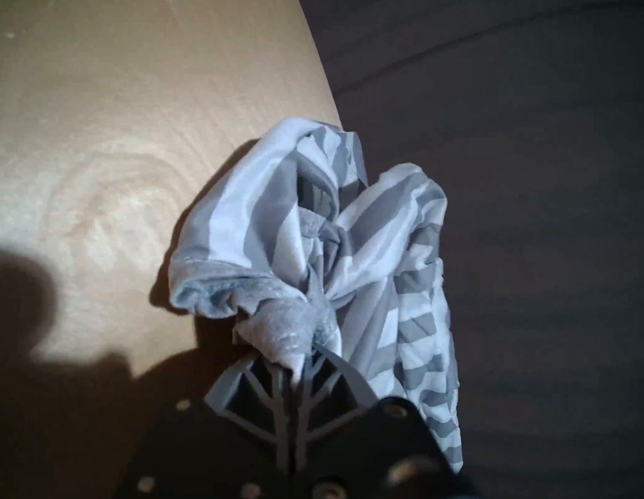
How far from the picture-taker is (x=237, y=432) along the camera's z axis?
0.065 m

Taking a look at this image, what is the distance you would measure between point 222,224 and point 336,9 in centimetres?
80.3

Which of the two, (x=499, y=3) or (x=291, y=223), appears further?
(x=499, y=3)

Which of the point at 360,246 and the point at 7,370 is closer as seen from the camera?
the point at 7,370

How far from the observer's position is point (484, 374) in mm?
812

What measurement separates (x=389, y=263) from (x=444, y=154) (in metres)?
0.627

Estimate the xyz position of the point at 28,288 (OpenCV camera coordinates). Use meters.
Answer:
(-0.081, 0.010, 0.069)

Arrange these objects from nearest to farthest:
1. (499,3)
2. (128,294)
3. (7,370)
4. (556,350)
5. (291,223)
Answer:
(7,370), (128,294), (291,223), (499,3), (556,350)

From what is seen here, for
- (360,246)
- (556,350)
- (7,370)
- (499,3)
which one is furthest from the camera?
(556,350)

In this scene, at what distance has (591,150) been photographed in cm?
54.2

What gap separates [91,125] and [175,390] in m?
0.098

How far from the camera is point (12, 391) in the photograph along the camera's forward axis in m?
0.060

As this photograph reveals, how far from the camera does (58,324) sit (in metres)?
0.074

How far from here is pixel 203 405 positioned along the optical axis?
0.073 m

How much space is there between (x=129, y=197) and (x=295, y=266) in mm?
64

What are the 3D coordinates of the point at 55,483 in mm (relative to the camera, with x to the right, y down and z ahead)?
(-77, 68, 62)

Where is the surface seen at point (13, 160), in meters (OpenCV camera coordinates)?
(-0.088, -0.027, 0.068)

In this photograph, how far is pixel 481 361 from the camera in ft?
2.650

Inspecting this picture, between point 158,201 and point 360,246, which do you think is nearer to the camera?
point 158,201

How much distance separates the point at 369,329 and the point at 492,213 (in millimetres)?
655

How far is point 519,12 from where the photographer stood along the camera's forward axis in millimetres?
513

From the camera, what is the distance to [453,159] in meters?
0.687

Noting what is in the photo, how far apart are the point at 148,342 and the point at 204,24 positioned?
0.501ft
